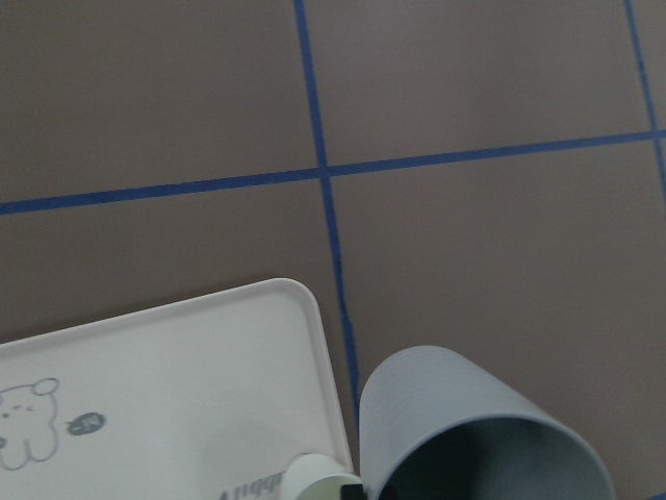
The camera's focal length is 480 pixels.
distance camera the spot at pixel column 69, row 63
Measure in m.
It's about 0.414 m away.

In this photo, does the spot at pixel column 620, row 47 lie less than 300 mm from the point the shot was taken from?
Nope

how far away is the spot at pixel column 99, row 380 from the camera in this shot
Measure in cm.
Its depth is about 40.2 cm.

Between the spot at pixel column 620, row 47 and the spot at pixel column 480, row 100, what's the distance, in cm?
About 22.6 cm apart.

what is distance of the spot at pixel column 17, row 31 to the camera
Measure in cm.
Approximately 40.4 cm.

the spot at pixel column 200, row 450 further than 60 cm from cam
Nope

